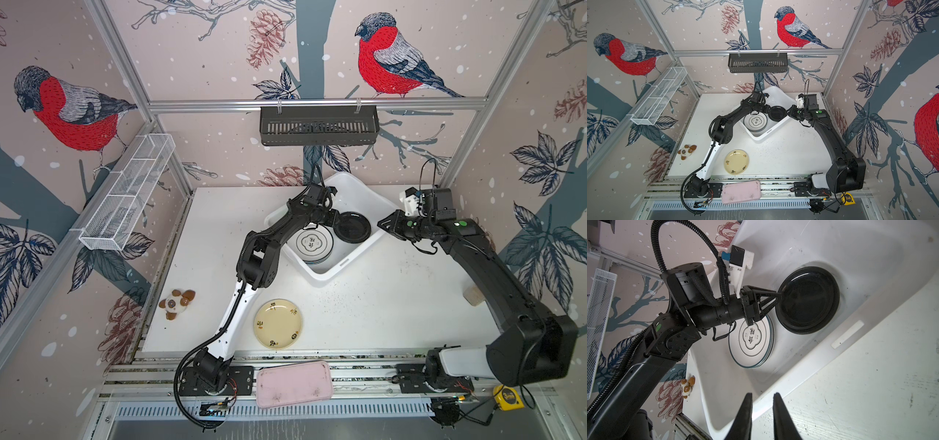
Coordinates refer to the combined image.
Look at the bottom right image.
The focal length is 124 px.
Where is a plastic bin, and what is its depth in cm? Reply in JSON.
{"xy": [853, 248], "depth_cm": 26.7}
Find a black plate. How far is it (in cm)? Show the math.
Location: (809, 301)
Endpoints: (785, 279), (829, 321)
Size in the image = sqrt((829 - 785)**2 + (321 - 279)**2) = 61 px
Actual size ~ 14.9 cm
Distance from the camera = focal length * actual size / size in the image = 124 * 14.9 / 61 = 30.3 cm
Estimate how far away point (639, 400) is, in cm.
22.5
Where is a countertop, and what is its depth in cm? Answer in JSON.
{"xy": [873, 391], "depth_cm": 22.1}
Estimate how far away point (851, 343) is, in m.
0.131
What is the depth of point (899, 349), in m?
0.207
